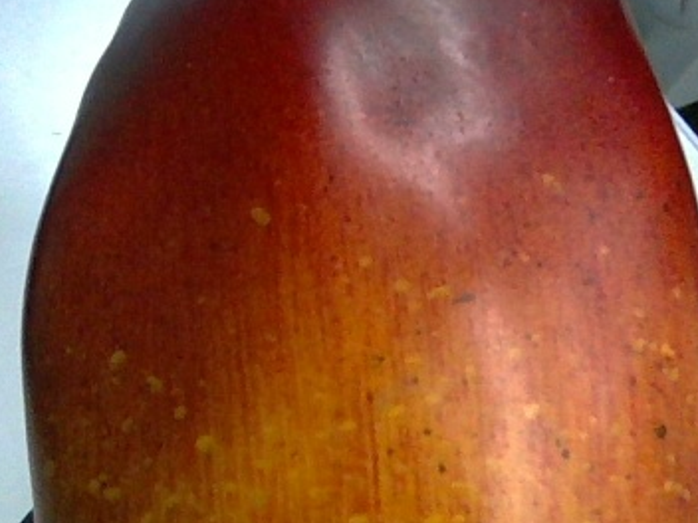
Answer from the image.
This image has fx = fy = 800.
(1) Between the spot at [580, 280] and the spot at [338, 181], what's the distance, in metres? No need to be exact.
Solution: Best guess: 0.02 m.
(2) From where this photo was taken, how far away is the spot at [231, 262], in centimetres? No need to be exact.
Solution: The camera is 6 cm from the spot at [231, 262].
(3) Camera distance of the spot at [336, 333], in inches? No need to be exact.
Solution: About 2 in from the camera.
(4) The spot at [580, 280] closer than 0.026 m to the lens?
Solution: no
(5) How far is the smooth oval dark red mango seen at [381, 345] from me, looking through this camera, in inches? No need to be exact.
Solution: Approximately 2 in.
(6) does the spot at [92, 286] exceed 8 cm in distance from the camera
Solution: no
